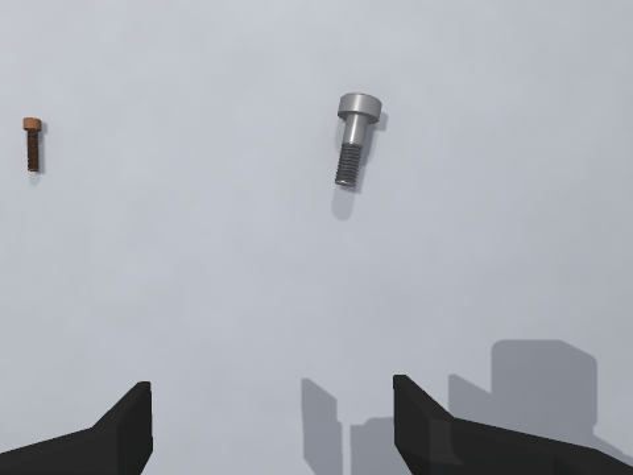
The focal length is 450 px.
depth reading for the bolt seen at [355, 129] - 24.3 centimetres.
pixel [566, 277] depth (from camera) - 27.1 centimetres.
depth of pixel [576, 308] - 27.2 centimetres.
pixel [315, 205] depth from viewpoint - 25.9 centimetres.
